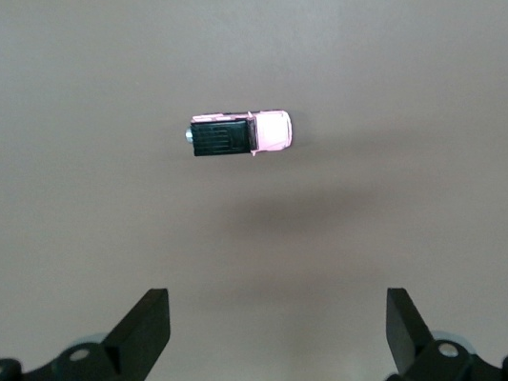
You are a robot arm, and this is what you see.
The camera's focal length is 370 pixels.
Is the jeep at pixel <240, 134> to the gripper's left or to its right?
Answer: left
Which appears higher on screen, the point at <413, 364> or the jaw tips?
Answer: the jaw tips
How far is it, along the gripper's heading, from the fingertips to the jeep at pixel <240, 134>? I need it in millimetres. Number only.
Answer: 274
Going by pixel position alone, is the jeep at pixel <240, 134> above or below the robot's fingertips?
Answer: above
